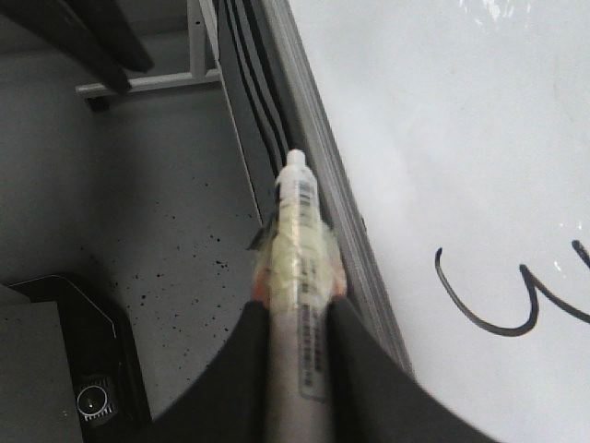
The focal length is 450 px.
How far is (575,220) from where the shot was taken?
0.194 metres

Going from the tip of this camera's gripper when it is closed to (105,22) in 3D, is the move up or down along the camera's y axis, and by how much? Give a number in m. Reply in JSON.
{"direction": "up", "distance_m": 0.083}

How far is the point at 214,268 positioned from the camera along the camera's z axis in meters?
1.048

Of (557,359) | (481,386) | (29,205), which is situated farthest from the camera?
(29,205)

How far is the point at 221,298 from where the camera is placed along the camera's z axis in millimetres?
1031

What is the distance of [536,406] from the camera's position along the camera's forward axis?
0.667ft

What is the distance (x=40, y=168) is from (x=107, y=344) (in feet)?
1.516

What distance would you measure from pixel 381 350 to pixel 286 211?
2.30 inches

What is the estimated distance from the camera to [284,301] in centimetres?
10.7

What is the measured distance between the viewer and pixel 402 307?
0.245 metres

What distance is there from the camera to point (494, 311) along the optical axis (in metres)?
0.215

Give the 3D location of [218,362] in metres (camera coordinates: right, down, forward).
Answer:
(-0.015, 0.028, 0.085)

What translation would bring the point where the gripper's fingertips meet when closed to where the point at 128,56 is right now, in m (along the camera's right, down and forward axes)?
(-0.050, -0.077, 0.014)

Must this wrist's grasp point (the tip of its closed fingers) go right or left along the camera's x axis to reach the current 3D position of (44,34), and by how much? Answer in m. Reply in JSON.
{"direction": "left", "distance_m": 0.066}

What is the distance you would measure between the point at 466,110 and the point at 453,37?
3.8cm

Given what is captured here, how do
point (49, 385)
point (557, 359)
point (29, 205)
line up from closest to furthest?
point (557, 359)
point (49, 385)
point (29, 205)

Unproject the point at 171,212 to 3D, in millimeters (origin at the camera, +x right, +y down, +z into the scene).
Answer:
(-301, 2, 1071)

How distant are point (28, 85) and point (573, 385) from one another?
1.256m

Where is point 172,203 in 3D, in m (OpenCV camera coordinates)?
(-0.300, -0.020, 1.078)

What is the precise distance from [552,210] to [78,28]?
0.193 meters

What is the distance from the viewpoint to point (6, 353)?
0.630m

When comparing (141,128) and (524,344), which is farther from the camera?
(141,128)

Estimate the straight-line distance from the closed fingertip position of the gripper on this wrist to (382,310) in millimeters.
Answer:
142

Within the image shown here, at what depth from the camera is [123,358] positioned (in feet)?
2.889

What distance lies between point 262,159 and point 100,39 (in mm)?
427

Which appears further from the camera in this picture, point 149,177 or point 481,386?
point 149,177

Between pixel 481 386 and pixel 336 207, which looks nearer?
pixel 481 386
